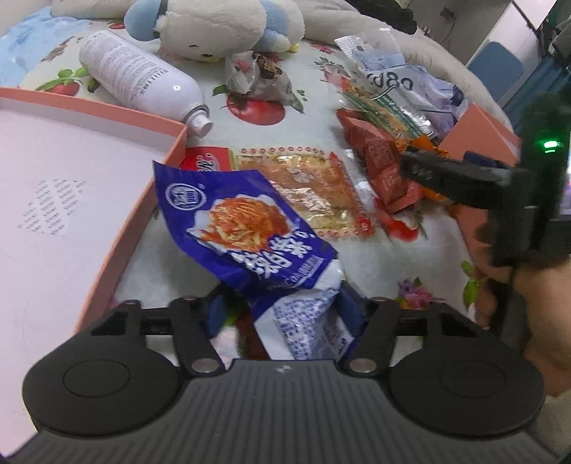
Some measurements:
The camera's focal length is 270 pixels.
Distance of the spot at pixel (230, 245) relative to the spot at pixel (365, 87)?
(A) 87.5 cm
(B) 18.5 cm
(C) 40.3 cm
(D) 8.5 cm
C
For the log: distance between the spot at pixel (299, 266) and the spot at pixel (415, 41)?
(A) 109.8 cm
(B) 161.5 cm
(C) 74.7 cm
C
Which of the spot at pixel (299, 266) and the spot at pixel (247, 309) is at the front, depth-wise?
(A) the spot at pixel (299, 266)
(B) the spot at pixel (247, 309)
A
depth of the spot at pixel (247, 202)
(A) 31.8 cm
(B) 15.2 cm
B
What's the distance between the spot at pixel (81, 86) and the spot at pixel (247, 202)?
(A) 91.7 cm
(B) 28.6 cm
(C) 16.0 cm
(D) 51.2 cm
B
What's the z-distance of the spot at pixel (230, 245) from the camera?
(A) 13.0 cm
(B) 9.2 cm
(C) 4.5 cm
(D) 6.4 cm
A
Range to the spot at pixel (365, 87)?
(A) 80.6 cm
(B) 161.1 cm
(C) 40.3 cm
C
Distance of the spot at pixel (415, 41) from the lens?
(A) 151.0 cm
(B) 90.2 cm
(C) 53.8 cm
C
